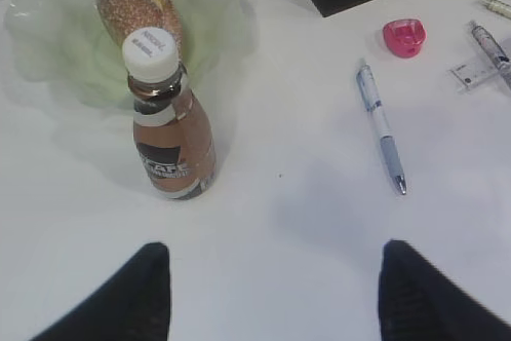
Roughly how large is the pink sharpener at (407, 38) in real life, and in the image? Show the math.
Actual size ≈ 3.9 cm
Opposite edges: (384, 38), (425, 38)
Size in the image = 425 - 384 = 41 px
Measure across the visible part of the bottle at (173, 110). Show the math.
Actual size ≈ 4.6 cm
Opposite edges: (134, 123), (198, 102)
Size in the image = √((198 - 134)² + (123 - 102)²) = 67 px
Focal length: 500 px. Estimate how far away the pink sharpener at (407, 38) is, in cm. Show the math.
Depth = focal length × actual size / size in the image = 500 × 3.9 / 41 = 47.6 cm
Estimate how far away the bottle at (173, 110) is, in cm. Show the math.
Depth = focal length × actual size / size in the image = 500 × 4.6 / 67 = 34.3 cm
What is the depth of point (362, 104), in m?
0.481
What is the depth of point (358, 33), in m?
0.528
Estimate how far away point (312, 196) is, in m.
0.430
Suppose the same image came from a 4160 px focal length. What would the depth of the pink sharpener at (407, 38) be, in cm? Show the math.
Depth = focal length × actual size / size in the image = 4160 × 3.9 / 41 = 395.7 cm
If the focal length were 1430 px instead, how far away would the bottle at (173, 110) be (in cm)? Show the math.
Depth = focal length × actual size / size in the image = 1430 × 4.6 / 67 = 98.2 cm
